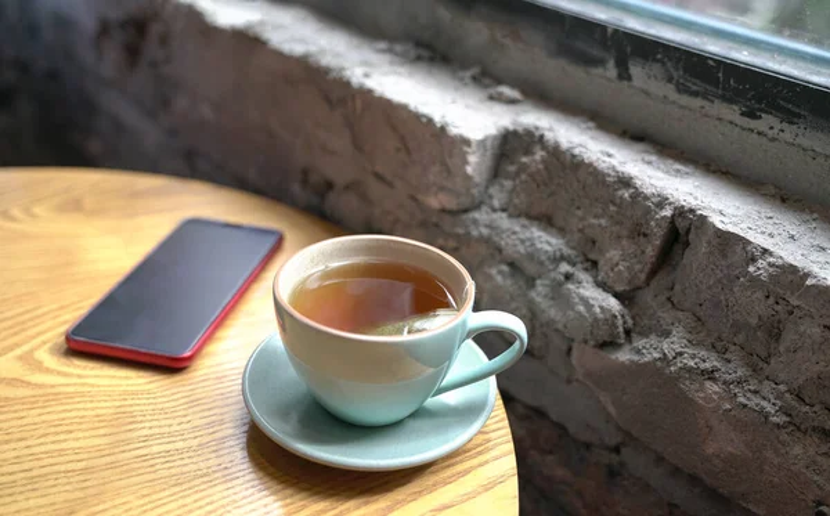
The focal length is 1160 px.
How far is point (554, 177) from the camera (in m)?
0.803
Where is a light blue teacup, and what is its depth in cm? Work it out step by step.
Location: (385, 360)
Opposite edges: (280, 327), (523, 352)
Apparent size = √((523 - 280)² + (352 - 327)²) = 244 px
Physical size ≈ 13.4 cm
Depth = focal length × physical size / apparent size = 1160 × 13.4 / 244 = 63.7 cm
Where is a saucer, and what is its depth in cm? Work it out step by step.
Location: (361, 441)
Opposite edges: (245, 403), (483, 425)
Apparent size = √((483 - 245)² + (425 - 403)²) = 239 px
Physical size ≈ 13.6 cm
Depth = focal length × physical size / apparent size = 1160 × 13.6 / 239 = 66.0 cm
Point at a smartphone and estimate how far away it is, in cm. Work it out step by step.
Location: (177, 293)
Opposite edges: (83, 352), (274, 230)
Apparent size = √((274 - 83)² + (352 - 230)²) = 227 px
Physical size ≈ 14.9 cm
Depth = focal length × physical size / apparent size = 1160 × 14.9 / 227 = 76.1 cm
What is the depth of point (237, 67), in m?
1.009
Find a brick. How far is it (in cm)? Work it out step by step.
Location: (589, 206)
Opposite edges: (506, 137), (659, 260)
Apparent size = √((659 - 506)² + (260 - 137)²) = 196 px
Physical size ≈ 13.1 cm
Depth = focal length × physical size / apparent size = 1160 × 13.1 / 196 = 77.5 cm
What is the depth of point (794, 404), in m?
0.686
